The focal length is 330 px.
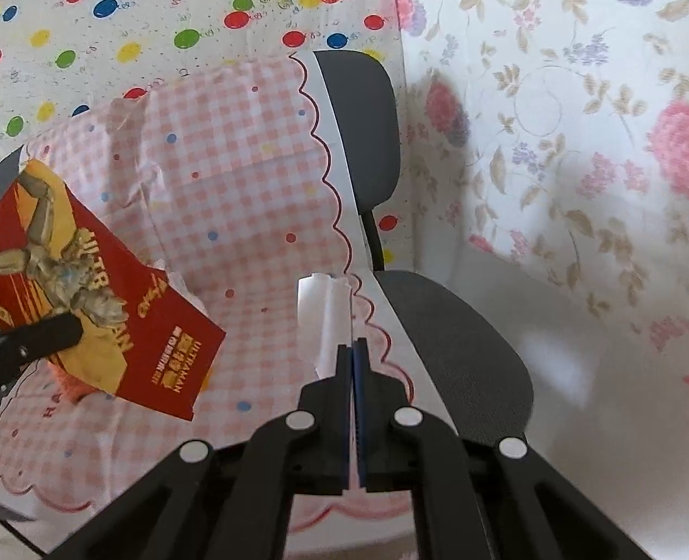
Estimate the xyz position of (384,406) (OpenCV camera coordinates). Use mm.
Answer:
(11, 35, 88)

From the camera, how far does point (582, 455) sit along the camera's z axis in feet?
1.450

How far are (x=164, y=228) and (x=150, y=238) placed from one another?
30 mm

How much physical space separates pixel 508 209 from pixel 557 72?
0.260m

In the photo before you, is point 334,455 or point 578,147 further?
point 578,147

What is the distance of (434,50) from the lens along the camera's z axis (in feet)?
1.795

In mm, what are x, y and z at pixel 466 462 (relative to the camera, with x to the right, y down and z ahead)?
(27, 41, 63)

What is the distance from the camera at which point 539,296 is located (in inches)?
19.94

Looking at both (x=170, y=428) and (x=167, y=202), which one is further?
(x=167, y=202)

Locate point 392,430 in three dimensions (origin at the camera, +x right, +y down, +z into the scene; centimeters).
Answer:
(1.2, 3.8, 7.8)

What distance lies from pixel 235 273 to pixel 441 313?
1.013 ft

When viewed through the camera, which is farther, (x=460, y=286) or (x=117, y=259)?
(x=460, y=286)

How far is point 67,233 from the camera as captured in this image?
5.21 inches

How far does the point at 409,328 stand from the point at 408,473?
0.962 feet

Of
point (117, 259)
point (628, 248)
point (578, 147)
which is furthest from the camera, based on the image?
point (578, 147)

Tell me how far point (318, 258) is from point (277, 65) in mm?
309

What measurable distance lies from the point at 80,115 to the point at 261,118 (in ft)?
1.072

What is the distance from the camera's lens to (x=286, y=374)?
319 mm

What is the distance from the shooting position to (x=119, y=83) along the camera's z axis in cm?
45.9

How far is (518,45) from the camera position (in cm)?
36.8

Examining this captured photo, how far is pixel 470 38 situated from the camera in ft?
1.470

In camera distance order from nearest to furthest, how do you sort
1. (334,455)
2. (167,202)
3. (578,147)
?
(334,455)
(578,147)
(167,202)

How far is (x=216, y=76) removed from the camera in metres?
0.413
